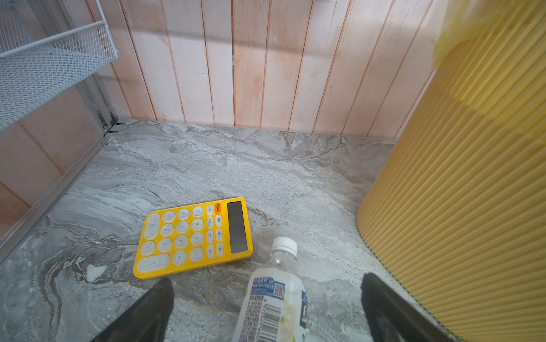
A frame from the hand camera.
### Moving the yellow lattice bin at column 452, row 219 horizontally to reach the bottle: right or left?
left

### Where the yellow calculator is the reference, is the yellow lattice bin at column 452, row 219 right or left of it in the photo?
right

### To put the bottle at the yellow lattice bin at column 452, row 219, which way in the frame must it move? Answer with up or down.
up

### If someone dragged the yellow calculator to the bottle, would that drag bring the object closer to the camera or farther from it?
closer

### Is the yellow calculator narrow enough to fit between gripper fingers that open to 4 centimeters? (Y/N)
N

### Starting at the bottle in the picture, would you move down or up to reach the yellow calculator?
up

